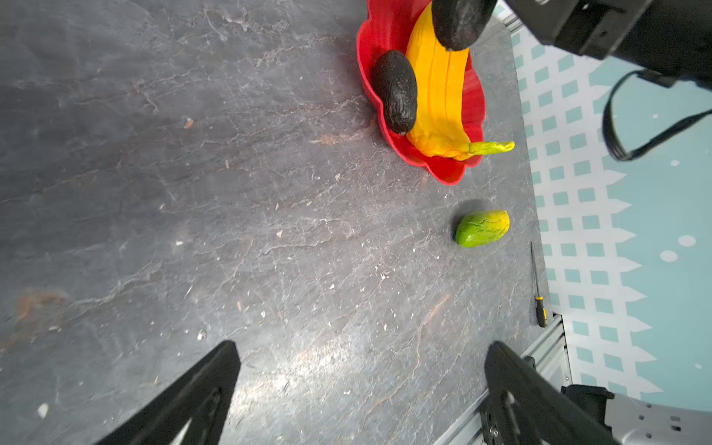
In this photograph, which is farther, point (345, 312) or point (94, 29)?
point (345, 312)

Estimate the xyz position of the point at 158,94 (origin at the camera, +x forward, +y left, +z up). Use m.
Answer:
(0.193, 0.156, 0.088)

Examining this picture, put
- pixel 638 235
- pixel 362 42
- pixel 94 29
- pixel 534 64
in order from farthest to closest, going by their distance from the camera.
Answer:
pixel 534 64 > pixel 638 235 > pixel 362 42 > pixel 94 29

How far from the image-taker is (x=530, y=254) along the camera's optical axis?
57.2cm

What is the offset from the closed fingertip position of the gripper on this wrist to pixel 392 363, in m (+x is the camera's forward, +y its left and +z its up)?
(0.206, -0.041, -0.115)

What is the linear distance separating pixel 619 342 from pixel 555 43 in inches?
28.20

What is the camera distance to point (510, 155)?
570 millimetres

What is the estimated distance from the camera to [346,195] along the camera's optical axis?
0.287m

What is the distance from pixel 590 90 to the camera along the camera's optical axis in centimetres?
57.4

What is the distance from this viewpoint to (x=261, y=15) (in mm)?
249

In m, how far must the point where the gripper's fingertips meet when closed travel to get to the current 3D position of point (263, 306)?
0.154

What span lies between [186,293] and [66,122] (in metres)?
0.130

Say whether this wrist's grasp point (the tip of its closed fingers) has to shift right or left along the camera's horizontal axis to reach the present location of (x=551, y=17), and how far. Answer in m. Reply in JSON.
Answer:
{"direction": "right", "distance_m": 0.115}

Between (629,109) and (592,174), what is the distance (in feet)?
0.445

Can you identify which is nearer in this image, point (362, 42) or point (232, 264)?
point (232, 264)

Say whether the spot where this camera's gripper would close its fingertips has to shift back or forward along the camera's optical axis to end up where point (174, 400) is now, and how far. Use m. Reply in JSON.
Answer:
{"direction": "back", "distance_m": 0.030}

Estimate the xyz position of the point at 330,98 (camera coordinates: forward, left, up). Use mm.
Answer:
(289, 34, 127)

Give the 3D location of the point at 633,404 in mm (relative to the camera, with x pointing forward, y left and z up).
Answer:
(320, -353, -227)

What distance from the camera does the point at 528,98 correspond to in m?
0.676

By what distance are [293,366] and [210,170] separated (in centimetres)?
18.0

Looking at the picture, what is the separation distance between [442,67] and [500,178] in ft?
0.911

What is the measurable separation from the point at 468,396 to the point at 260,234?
383 mm

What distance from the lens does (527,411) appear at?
73 mm

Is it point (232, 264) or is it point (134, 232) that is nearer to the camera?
point (134, 232)

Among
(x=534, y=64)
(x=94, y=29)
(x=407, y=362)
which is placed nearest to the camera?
(x=94, y=29)

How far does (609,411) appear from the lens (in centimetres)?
33.4

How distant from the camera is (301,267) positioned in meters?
0.246
